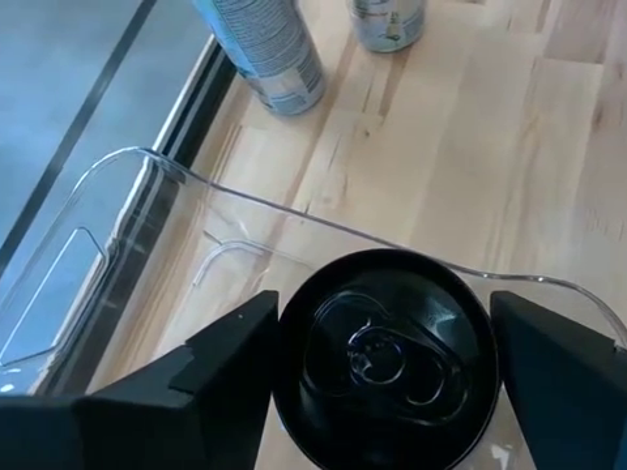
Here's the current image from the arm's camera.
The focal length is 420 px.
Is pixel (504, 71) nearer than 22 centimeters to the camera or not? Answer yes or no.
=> no
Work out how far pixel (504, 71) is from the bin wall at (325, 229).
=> 16.9 centimeters
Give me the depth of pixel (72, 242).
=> 33.4 centimeters
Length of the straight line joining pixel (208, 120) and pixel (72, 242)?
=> 13.7 centimeters
